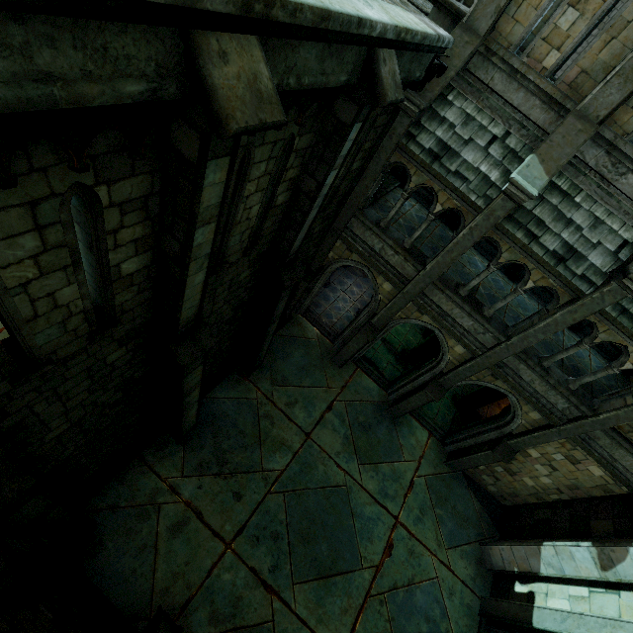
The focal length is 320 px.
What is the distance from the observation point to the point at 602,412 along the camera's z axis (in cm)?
890

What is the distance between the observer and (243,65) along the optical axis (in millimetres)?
2652

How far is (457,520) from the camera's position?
12.2 metres

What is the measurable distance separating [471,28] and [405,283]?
249 inches

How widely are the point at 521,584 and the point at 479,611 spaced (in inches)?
67.6

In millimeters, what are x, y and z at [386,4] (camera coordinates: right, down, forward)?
(1108, -4960, 5031)

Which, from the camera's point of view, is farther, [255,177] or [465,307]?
[465,307]

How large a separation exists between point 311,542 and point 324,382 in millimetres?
5430

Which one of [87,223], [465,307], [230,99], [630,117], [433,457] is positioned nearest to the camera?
[230,99]

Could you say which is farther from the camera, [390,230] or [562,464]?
[562,464]

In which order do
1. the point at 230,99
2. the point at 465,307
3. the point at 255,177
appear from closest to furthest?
the point at 230,99 → the point at 255,177 → the point at 465,307

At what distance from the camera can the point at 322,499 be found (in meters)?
10.6

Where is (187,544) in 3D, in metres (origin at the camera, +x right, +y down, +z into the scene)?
(-3.50, 6.17, 8.57)

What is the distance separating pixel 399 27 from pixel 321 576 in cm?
1285

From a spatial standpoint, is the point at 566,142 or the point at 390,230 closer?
the point at 566,142

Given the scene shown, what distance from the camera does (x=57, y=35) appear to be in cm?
183

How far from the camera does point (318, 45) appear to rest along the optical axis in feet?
11.9

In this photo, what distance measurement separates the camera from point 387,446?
1268cm

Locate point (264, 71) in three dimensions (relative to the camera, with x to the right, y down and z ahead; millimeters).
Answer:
(-464, -2189, 2830)

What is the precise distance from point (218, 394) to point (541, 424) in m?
10.9

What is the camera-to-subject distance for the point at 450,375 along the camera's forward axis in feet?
36.4

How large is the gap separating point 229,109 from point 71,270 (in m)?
2.44

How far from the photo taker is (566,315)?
8070 millimetres
